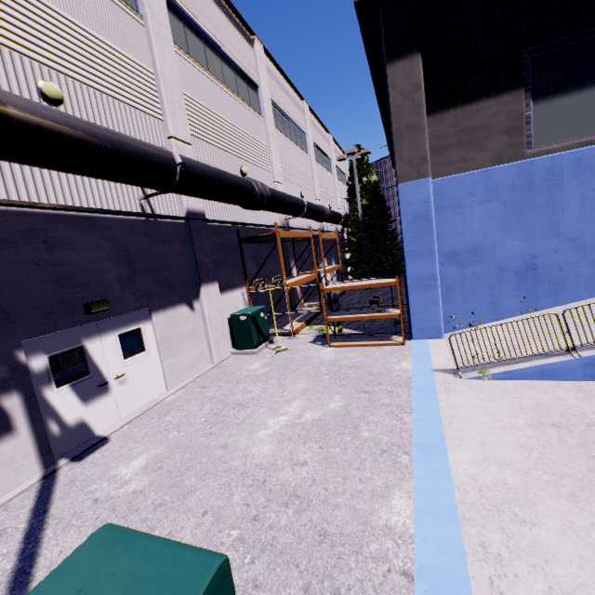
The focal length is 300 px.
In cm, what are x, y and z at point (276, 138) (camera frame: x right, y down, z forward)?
(-125, -952, 1777)

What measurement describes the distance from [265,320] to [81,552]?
9.48 metres

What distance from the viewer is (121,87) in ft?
26.3

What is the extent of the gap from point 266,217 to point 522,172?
1074 cm

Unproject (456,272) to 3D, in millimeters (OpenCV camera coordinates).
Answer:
(5091, -791, 9555)

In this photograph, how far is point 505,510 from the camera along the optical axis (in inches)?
139

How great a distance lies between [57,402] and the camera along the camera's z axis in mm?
6055

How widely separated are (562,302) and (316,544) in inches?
378

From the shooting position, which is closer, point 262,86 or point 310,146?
point 262,86

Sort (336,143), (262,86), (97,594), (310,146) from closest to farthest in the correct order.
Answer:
(97,594), (262,86), (310,146), (336,143)

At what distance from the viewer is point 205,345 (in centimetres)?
1029

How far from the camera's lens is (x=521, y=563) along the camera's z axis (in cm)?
295

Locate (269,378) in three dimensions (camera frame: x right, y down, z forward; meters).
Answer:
(-0.82, 2.35, 8.58)

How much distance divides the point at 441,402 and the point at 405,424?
40.8 inches

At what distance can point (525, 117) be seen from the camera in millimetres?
8297

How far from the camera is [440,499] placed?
3.80 metres

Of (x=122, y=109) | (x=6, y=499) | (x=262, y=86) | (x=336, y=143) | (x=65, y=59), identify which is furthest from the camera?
(x=336, y=143)

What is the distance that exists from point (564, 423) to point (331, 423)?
386cm

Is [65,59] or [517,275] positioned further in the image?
[517,275]

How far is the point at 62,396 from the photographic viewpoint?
20.2 ft

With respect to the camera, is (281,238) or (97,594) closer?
(97,594)

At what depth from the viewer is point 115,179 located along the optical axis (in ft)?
21.1

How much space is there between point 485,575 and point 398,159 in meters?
9.37
